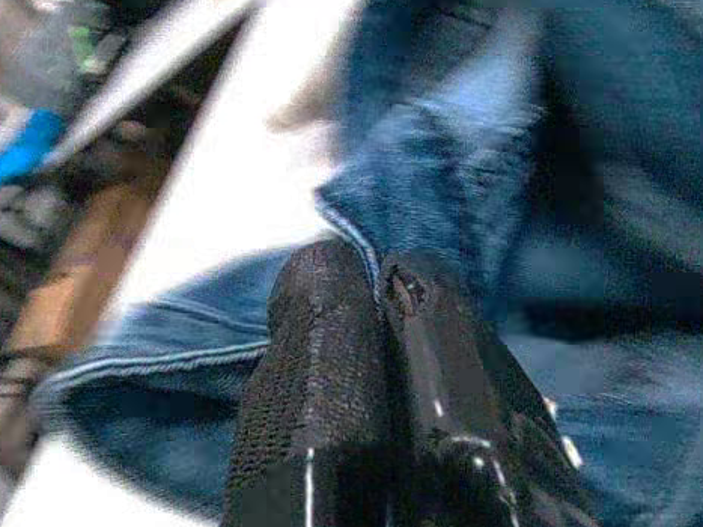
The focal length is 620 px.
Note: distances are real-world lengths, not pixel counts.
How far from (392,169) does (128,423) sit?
0.203ft

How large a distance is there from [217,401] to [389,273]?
0.133ft

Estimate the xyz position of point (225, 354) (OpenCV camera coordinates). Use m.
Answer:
(-0.020, 0.015, 0.098)

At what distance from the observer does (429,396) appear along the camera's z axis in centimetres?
6.3

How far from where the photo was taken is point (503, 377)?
0.221ft

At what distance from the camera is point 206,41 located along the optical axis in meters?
0.808

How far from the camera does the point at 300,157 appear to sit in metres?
0.404

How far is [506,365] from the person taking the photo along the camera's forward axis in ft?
0.228

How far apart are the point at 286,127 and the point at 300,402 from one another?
33.9cm

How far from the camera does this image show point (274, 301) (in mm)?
78

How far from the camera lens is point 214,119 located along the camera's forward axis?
22.89 inches

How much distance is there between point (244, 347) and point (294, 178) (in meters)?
0.304

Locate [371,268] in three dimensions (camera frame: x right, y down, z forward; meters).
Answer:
(0.003, 0.001, 0.097)

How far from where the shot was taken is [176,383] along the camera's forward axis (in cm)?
9.5

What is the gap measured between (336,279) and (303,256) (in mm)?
11

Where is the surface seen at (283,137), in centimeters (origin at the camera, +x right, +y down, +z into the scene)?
(-4.9, -9.1, 43.9)

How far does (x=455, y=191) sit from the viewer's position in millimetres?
117
